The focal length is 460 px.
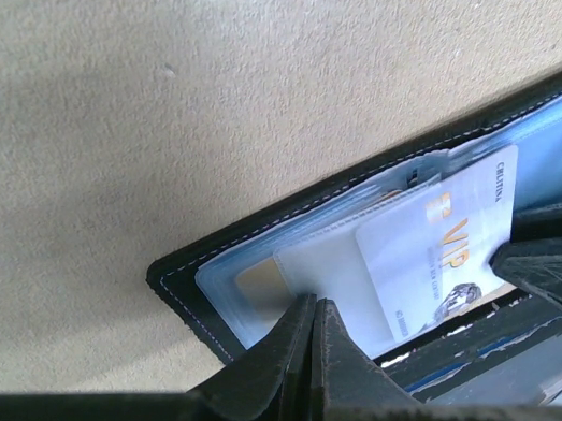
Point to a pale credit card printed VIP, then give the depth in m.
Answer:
[435,249], 0.150 m

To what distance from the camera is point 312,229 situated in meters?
0.13

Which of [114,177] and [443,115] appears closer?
[114,177]

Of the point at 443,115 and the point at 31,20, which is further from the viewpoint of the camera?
the point at 443,115

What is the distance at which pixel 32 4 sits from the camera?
73 millimetres

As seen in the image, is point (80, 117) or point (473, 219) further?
point (473, 219)

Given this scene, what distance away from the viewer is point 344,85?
0.10m

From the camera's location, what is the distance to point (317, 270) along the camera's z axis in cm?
13.8

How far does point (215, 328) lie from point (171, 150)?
64mm

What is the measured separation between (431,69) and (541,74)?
4.4 cm

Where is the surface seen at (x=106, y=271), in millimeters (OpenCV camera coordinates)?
(-42, 15, 117)

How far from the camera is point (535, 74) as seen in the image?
0.13m

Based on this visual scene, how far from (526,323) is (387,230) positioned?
0.772 ft

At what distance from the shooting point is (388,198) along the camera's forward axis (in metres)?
0.13

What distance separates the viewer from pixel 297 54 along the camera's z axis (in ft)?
0.31

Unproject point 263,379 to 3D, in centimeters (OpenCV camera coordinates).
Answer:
(-0.3, 2.9, 8.0)

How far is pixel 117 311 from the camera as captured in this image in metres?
0.13
